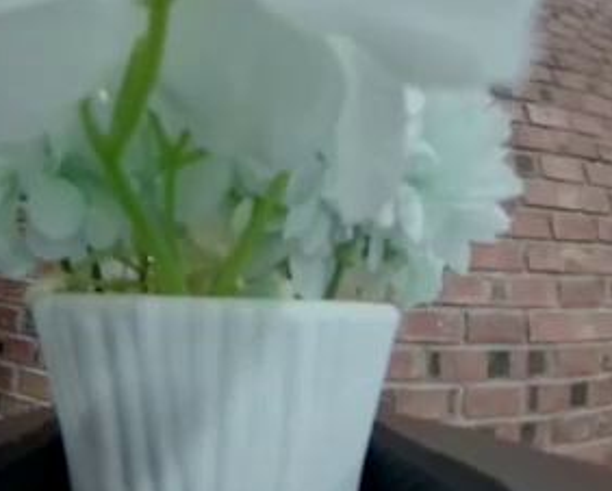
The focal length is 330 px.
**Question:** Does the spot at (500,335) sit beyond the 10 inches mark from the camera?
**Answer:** Yes.

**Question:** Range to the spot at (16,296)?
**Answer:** Around 18.9 inches.

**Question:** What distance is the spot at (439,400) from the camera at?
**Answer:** It's about 19.3 inches away.

